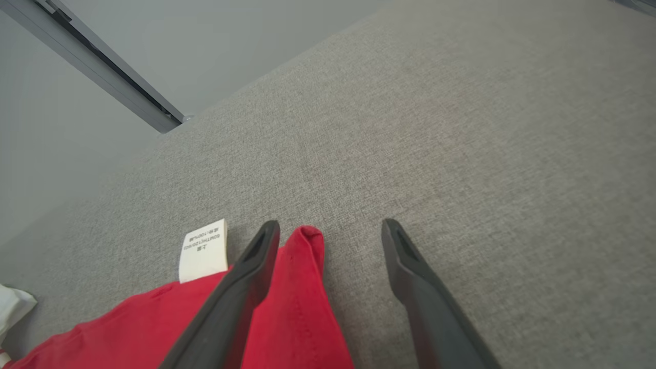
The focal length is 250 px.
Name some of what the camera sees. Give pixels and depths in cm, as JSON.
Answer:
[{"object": "white care label", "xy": [203, 250], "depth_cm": 13.6}]

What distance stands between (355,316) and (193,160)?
0.19m

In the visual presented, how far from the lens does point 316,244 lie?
12.8 centimetres

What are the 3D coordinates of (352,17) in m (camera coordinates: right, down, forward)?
(0.045, -0.349, 0.468)

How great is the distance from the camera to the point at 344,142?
16.1 cm

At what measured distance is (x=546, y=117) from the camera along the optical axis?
12.4 centimetres

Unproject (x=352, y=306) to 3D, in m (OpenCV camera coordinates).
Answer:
(0.011, 0.045, 0.110)

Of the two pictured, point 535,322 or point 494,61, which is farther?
point 494,61

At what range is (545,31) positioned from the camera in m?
0.15

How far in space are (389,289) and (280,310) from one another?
51mm

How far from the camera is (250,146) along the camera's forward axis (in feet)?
0.65

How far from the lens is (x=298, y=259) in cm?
12.5

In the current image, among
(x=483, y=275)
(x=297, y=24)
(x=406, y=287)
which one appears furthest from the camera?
(x=297, y=24)

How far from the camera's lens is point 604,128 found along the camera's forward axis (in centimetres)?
11.1

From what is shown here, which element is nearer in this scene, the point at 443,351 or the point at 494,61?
the point at 443,351

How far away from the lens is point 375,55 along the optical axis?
0.20m

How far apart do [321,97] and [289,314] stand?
0.517 ft

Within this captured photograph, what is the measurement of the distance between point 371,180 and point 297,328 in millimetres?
82
